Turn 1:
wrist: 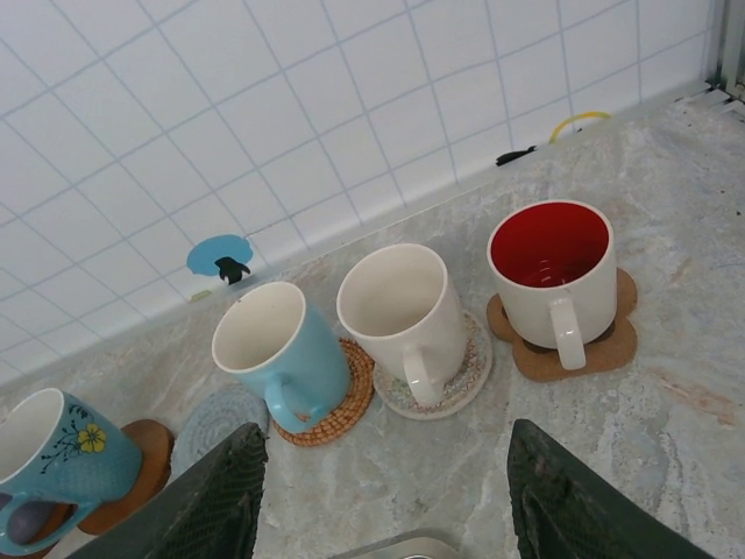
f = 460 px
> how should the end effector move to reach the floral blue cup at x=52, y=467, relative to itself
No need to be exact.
26 cm to the left, 21 cm down and 18 cm forward to reach the floral blue cup at x=52, y=467.
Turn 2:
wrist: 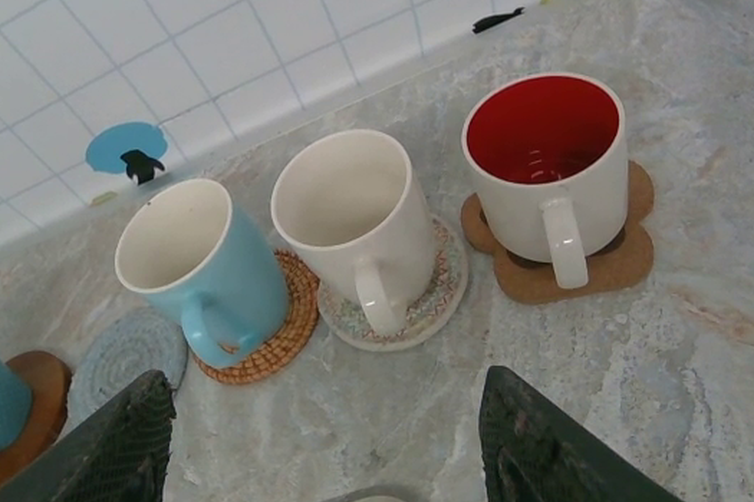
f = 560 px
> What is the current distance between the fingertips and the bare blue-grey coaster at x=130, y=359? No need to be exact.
I estimate 38 cm.
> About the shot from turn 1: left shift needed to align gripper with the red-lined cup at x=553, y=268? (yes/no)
No.
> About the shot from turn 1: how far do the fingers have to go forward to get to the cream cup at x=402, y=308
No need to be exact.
Approximately 26 cm.
